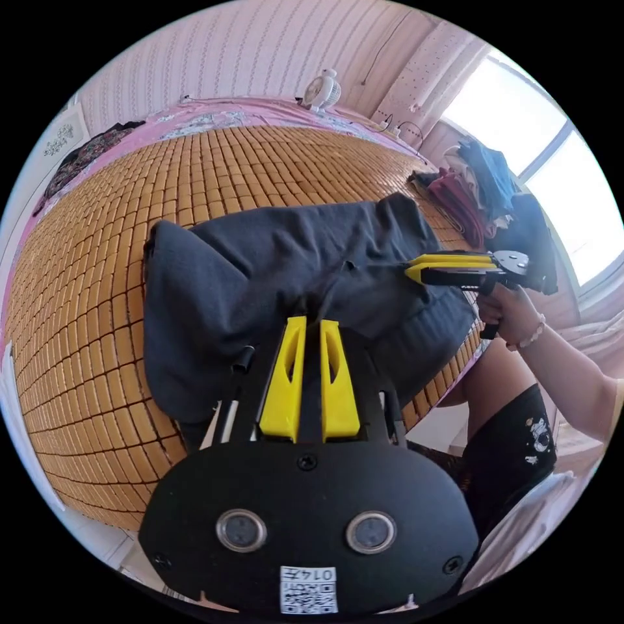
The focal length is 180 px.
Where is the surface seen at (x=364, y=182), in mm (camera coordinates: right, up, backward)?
(144, 390, -430)

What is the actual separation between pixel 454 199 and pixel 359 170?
1.150 ft

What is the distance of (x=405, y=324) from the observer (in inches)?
10.31

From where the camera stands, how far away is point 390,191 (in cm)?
45.2

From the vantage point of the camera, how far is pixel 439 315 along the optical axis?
0.296 metres

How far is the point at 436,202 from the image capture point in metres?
0.497

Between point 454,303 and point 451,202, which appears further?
point 451,202

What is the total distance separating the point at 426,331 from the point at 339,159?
0.567 meters

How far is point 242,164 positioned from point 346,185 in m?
0.269

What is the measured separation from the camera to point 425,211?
0.473 metres

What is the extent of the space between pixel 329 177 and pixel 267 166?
0.523 ft

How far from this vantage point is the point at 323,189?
1.184ft

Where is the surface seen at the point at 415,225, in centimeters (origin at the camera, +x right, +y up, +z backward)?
(23.0, 21.4, -35.3)

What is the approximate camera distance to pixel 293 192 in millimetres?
332

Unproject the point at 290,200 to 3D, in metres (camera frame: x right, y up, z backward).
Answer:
(-0.048, 0.232, -0.317)

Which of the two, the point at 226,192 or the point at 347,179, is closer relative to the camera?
the point at 226,192

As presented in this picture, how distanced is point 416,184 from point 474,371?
2.201 feet

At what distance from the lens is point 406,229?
1.151 ft

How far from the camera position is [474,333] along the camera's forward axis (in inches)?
13.54

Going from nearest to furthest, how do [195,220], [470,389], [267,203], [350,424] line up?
[350,424]
[195,220]
[267,203]
[470,389]

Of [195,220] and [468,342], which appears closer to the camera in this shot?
[195,220]

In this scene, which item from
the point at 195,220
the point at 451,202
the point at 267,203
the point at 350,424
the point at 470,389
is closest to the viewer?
the point at 350,424

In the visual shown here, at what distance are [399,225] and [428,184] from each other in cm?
40.7
